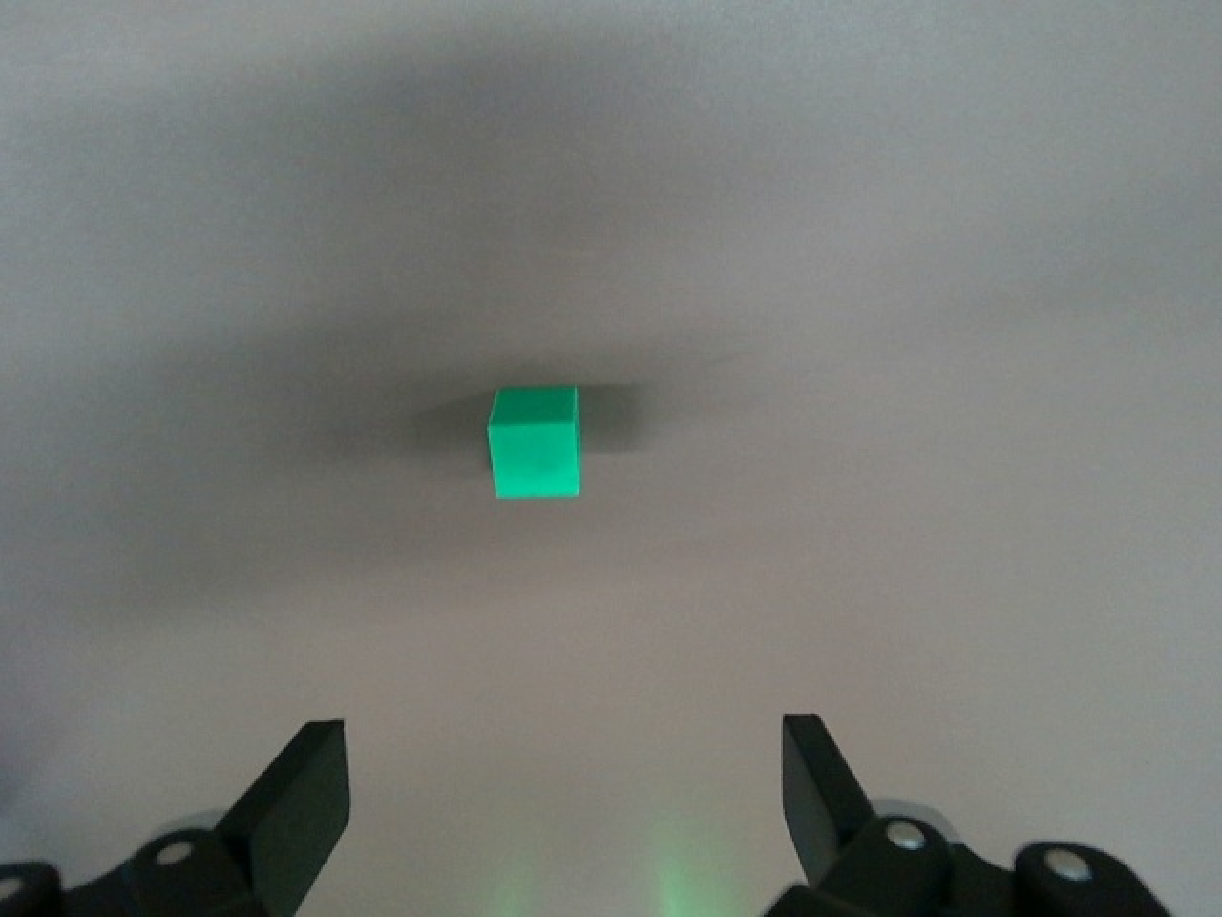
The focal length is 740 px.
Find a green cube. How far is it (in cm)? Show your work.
Location: (531, 425)
Opposite edges: (532, 387), (535, 498)
Size in the image = sqrt((535 - 532)^2 + (498 - 387)^2) = 111 px
True size ≈ 4.8 cm
Distance from the camera = focal length * true size / size in the image = 740 * 4.8 / 111 = 32.0 cm
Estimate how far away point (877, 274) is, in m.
0.301
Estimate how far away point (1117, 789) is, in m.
0.481
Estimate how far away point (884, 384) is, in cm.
32.7
